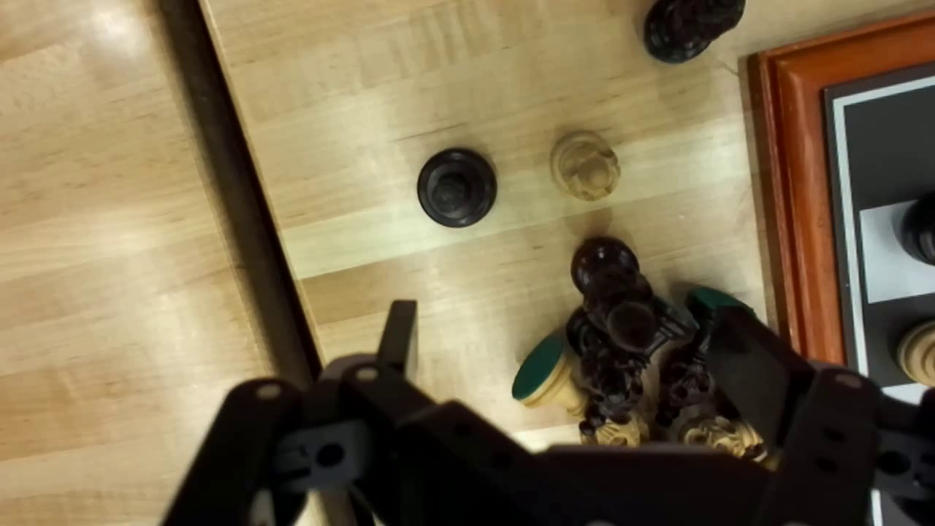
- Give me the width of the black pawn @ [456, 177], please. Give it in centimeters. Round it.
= 4
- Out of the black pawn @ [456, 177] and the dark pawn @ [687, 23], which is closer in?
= dark pawn
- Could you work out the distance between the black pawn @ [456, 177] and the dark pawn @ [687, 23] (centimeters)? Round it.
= 11
